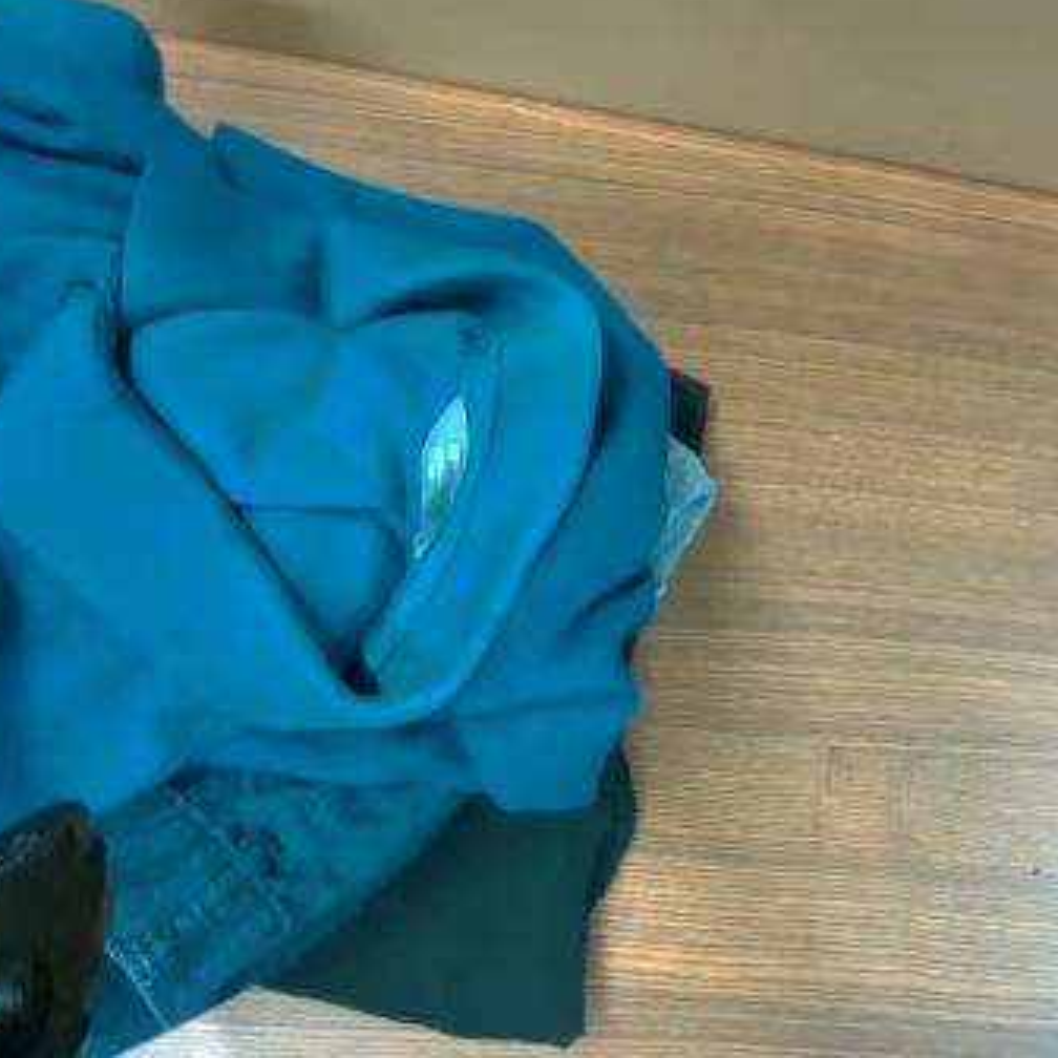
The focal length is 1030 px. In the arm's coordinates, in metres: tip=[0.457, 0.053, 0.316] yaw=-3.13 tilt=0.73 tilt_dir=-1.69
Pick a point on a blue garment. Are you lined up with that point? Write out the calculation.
Blue garment: pixel (17, 571)
Where the gripper would land if lowered vertically: (519, 800)
Gap right in the picture ≈ -0.142 m
Gap up in the picture ≈ 0.060 m
Picture right, in the arm's axes = (cos(yaw), sin(yaw)) = (cos(-3.13), sin(-3.13)) = (-1.000, -0.012)
Picture up, in the arm's axes = (-sin(yaw), cos(yaw)) = (0.012, -1.000)
Move = gap right * picture right + gap up * picture up = -0.142 * (-1.000, -0.012) + 0.060 * (0.012, -1.000) = (0.143, -0.058) m
New position = tip + move = (0.457, 0.053) + (0.143, -0.058) = (0.600, -0.005) m
Length of the move = sqrt(0.143^2 + (-0.058)^2) = 0.154 m
Lined up (within 0.02 m)? 0.154 >= 0.02, so no
